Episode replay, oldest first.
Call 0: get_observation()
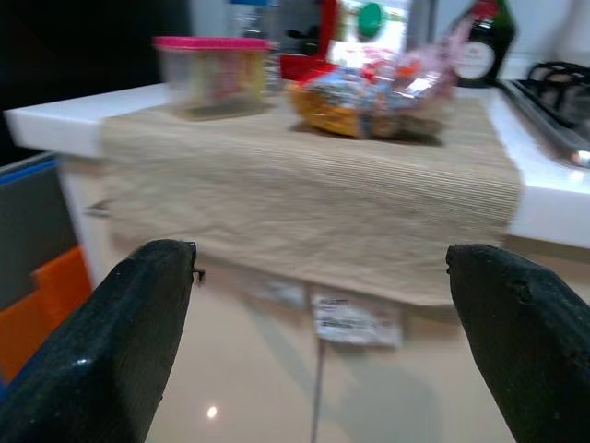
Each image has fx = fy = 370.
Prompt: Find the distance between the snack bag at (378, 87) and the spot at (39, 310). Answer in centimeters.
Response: approx. 49.3 cm

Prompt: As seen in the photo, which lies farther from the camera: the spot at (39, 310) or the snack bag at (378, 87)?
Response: the spot at (39, 310)

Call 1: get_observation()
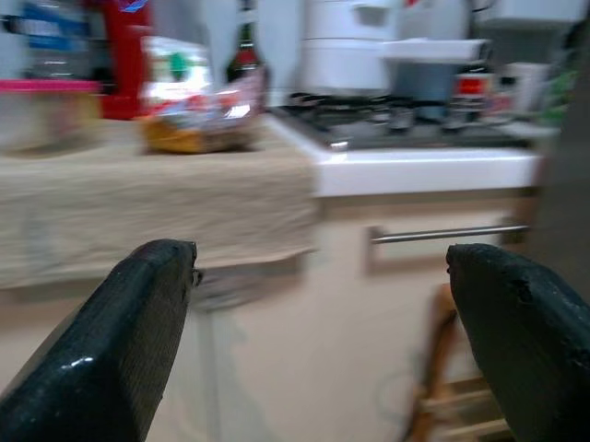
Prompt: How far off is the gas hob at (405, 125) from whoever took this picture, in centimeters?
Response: approx. 45.6 cm

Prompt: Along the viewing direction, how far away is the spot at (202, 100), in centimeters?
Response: approx. 38.1 cm

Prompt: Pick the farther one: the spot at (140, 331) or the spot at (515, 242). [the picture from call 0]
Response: the spot at (515, 242)

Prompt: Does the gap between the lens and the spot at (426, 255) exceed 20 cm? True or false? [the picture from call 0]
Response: true

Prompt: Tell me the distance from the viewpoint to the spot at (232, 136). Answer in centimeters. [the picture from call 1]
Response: approx. 37.5 cm

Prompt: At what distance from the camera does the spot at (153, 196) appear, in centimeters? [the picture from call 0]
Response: approx. 32.6 cm

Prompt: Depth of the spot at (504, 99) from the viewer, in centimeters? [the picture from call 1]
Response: approx. 74.0 cm

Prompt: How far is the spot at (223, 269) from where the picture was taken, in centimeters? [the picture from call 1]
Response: approx. 38.7 cm

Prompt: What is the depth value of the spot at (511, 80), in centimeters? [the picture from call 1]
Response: approx. 75.9 cm

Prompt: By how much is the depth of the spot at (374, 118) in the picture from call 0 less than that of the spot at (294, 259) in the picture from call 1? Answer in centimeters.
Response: 13.2 cm

